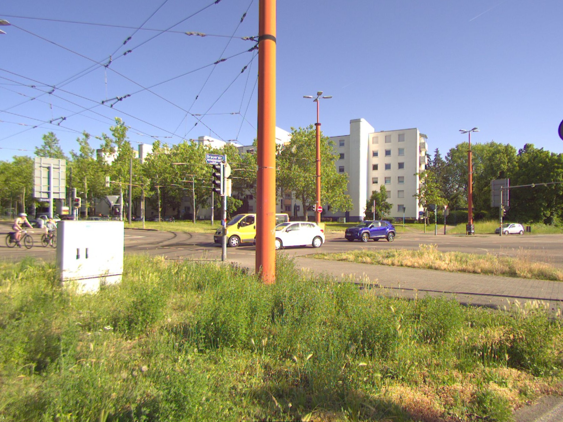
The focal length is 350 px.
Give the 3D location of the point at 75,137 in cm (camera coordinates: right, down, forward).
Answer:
(-2979, -1021, 5051)

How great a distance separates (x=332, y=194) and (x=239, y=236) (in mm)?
38423

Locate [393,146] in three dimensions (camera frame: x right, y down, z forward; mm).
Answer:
(23105, -12738, 71160)

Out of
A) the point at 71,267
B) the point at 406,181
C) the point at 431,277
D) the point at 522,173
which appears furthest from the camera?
the point at 406,181

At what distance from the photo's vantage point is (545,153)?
56.7 metres

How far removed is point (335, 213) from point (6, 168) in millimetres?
62954

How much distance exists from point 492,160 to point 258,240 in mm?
82044

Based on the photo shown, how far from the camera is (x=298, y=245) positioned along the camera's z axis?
18.7 m

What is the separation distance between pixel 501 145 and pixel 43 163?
83553mm

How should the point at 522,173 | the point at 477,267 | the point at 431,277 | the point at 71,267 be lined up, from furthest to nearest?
the point at 522,173 > the point at 477,267 > the point at 431,277 > the point at 71,267

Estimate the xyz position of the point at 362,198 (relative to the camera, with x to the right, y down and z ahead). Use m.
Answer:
(16.69, -2.47, 71.23)

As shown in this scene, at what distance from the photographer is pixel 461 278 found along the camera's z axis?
861 cm

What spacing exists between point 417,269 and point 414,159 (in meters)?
64.4

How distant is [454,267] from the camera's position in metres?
10.5

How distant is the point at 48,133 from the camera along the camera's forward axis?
183ft

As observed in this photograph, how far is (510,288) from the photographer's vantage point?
7383 millimetres

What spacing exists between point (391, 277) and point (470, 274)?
232cm

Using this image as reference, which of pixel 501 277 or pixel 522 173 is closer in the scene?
pixel 501 277

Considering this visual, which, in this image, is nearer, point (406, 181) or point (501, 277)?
point (501, 277)

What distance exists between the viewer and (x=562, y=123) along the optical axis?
6.84 m

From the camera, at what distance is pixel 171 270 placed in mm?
7978

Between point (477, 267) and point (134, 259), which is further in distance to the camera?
point (477, 267)

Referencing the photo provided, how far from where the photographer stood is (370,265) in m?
10.8
